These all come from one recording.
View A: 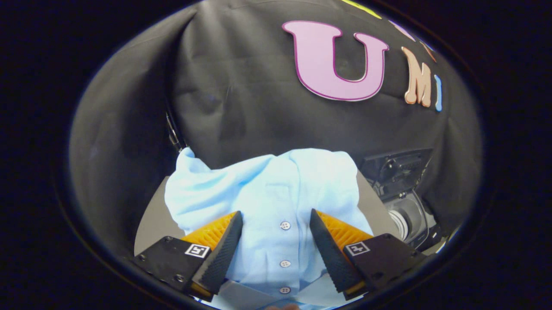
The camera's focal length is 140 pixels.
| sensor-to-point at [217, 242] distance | 8.0cm |
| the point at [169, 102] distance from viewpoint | 33.7cm |
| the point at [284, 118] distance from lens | 42.7cm |
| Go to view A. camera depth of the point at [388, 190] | 36.1cm |
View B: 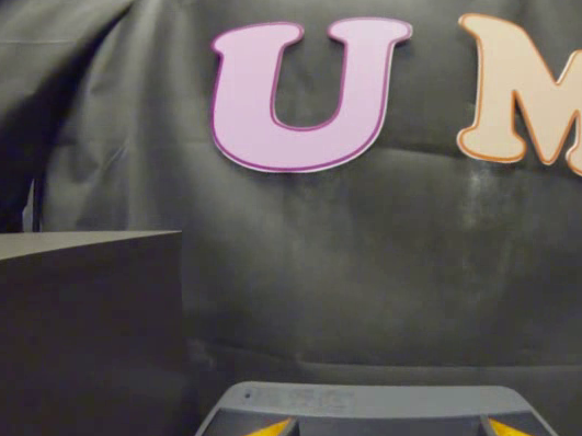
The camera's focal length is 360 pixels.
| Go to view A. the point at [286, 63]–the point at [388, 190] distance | 54.5cm |
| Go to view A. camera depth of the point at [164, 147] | 33.1cm |
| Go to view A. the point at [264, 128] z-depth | 44.8cm |
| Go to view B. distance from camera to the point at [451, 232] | 47.0cm |
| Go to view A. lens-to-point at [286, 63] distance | 29.8cm |
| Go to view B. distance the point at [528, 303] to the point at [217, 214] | 50.3cm |
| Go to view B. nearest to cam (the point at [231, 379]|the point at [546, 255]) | The point at [546, 255] |
